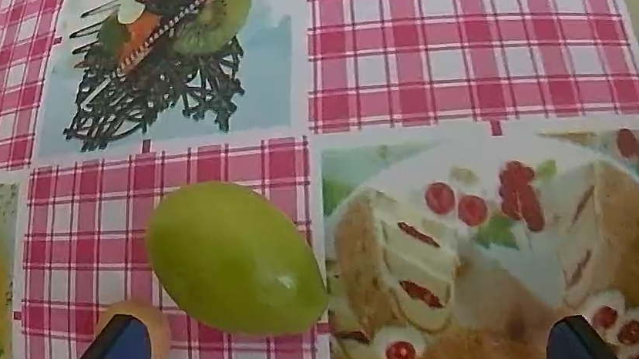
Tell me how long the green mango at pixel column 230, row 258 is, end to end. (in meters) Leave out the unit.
0.054
